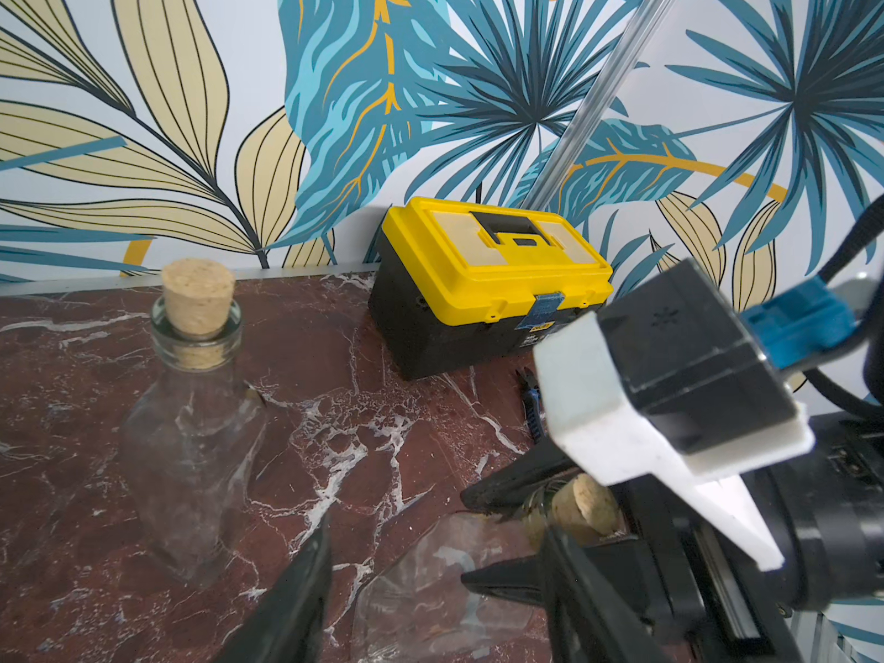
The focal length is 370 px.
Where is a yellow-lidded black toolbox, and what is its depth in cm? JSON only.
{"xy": [488, 274], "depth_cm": 41.8}
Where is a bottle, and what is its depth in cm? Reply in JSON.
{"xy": [193, 429], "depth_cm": 16.4}
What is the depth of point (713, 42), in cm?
55.7
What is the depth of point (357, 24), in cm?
40.9
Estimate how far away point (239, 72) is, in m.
0.380
